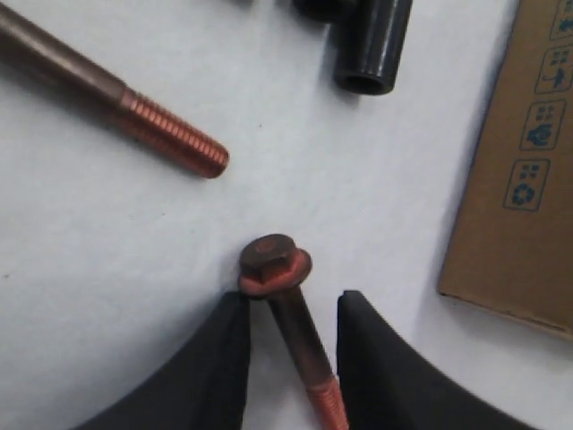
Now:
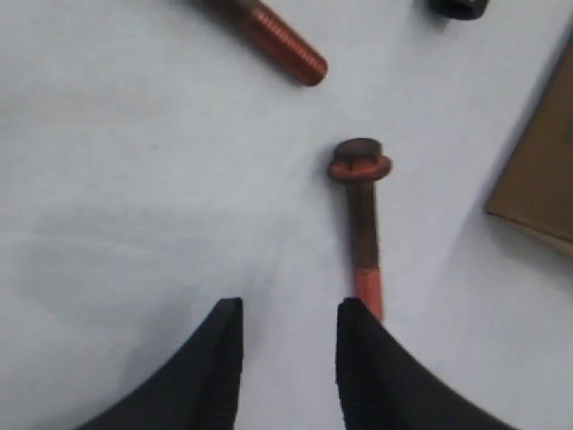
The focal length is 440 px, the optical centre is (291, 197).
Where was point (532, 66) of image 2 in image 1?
[456, 134]
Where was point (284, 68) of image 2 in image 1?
[176, 160]
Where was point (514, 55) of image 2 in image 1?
[435, 124]
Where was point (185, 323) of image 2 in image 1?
out of view
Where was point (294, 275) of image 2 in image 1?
hidden
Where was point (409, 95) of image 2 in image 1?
[330, 176]
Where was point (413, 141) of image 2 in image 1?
[343, 225]
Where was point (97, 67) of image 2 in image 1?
out of view
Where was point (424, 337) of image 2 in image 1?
out of view
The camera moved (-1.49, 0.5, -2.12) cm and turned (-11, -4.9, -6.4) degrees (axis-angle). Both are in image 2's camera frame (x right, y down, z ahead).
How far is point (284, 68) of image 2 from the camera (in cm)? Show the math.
Match in image 1: (176, 160)
Lens distortion: small
Without the rotation = (176, 160) rotated by (11, 4.9, 6.4) degrees = (222, 63)
Disparity in x = 222 - 284 = -62 px
Pixels from centre = 222 - 291 = -69 px
Depth = (focal length * move right - pixels from centre * move ahead) / disparity = (440 * (-1.49) - (-69) * (-2.12)) / (-62) = (-655.6 - 146.28) / (-62) = -801.88 / (-62) = 12.9 cm
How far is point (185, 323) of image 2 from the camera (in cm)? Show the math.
Match in image 1: out of view, so can't triangulate
Depth: about 14.0 cm
